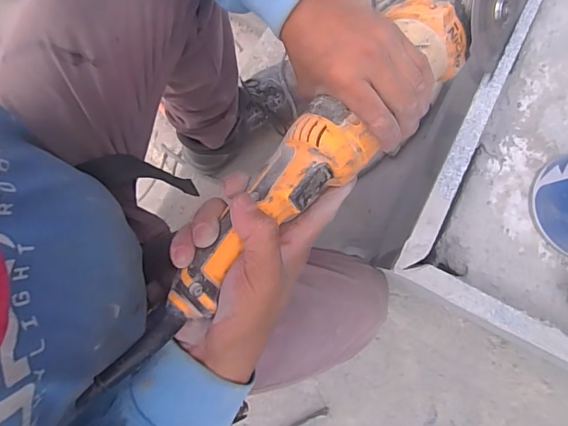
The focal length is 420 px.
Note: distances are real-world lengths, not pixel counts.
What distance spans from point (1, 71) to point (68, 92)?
6.2cm

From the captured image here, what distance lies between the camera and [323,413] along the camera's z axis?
29.71 inches

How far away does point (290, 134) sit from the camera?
0.307 m

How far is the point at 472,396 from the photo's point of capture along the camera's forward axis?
2.405 feet

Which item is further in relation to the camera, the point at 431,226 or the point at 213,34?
the point at 213,34

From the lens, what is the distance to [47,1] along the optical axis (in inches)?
15.03

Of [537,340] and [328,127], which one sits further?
[537,340]

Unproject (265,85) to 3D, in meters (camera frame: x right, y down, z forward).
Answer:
(-0.031, -0.240, 0.767)

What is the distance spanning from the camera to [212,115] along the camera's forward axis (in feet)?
2.118

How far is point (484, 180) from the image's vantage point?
38.1 cm

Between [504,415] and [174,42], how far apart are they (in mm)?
782

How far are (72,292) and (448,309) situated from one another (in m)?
0.637

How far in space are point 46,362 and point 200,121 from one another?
1.409ft

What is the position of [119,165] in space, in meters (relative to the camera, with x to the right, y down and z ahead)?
(-0.169, -0.054, 0.472)

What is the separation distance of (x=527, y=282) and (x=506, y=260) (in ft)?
0.092

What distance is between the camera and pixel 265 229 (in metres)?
0.266

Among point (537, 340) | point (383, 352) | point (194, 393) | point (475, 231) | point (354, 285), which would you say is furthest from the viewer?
point (383, 352)

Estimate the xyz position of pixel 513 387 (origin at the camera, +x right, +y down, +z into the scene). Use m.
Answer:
(0.410, 0.308, 0.720)

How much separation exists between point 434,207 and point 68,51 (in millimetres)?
356

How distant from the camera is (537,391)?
71.6 centimetres

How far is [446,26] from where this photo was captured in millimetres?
314

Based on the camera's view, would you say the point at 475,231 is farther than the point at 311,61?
Yes

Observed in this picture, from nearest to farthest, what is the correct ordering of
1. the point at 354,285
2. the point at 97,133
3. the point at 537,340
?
the point at 537,340, the point at 97,133, the point at 354,285
